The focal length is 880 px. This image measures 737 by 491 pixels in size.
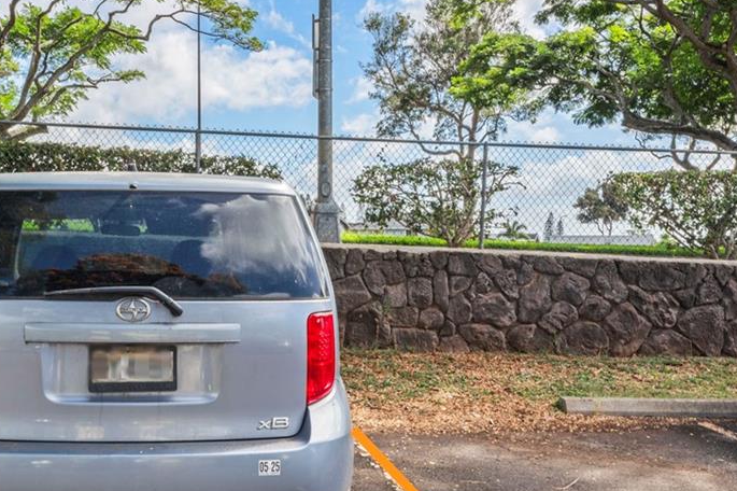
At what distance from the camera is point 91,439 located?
307 centimetres

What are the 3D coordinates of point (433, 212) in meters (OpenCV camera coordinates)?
(0.70, -0.39, 10.84)

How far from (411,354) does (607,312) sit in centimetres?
236

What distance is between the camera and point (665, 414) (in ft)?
25.3

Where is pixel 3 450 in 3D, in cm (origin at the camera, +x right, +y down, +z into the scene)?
(-131, 74, 299)

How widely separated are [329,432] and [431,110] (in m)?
36.8

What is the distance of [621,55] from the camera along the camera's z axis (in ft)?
98.5

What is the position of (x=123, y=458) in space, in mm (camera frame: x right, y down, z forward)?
(-882, 765, 3069)

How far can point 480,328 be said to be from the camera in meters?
10.2

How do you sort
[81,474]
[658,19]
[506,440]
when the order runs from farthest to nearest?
[658,19] → [506,440] → [81,474]

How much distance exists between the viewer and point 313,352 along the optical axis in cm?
344

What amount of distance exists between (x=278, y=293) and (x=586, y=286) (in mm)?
7575

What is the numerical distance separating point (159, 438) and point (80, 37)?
25599 mm

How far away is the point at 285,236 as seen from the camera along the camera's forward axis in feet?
11.8

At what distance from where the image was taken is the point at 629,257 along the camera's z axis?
421 inches

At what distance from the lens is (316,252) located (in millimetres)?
3656

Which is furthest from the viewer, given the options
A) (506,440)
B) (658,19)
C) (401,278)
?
(658,19)

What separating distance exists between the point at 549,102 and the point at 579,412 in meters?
24.3

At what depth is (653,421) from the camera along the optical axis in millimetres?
7470

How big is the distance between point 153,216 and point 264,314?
1.95 ft

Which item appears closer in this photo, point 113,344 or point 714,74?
point 113,344

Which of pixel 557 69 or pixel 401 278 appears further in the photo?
pixel 557 69

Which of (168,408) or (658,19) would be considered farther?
(658,19)
